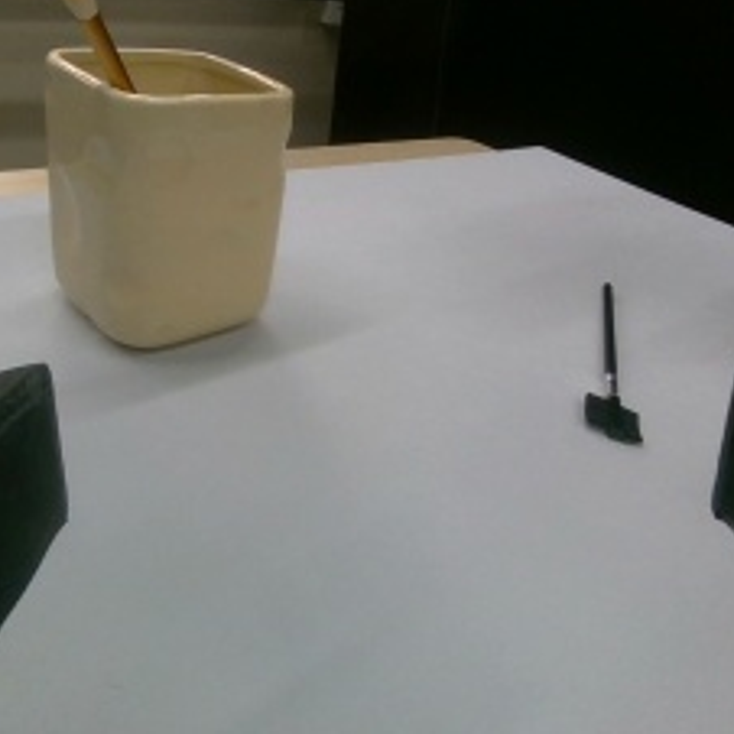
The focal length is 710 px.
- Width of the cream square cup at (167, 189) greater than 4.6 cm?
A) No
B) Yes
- B
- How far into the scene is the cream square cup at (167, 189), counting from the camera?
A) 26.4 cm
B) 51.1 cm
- A
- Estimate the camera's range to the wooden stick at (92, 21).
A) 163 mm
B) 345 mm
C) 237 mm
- C
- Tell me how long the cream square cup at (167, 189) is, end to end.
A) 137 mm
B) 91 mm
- A
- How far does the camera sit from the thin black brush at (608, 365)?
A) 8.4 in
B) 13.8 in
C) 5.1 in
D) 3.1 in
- B
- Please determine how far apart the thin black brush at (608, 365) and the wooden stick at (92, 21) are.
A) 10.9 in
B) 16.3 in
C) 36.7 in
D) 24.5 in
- A
